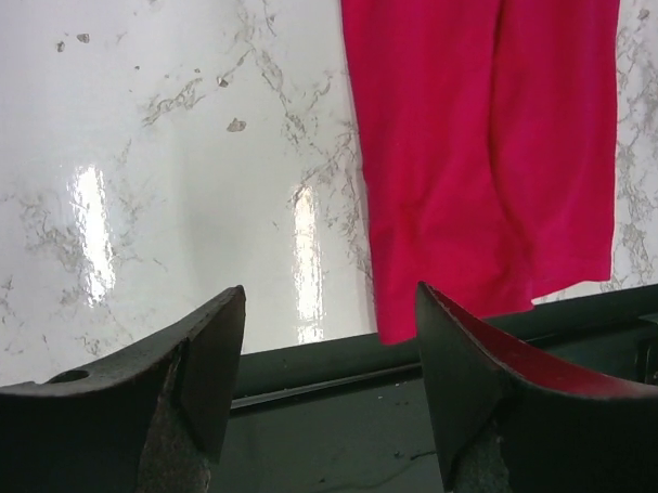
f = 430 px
**Work out how far point (528,165) is from the camera's viewpoint. Report lengths in inches. Just the number.**
12.0

**Estimate depth: point (276,465). Report lengths in inches. Just the number.**
11.1

**Where along the depth axis is point (41,130), counting from the camera? Report lengths in inches. Just the number.**
8.5

**Say the depth of point (129,453). Report lengths in inches. Just the number.**
2.6

**Is point (25,98) or point (376,48) the nearer one?**
point (25,98)

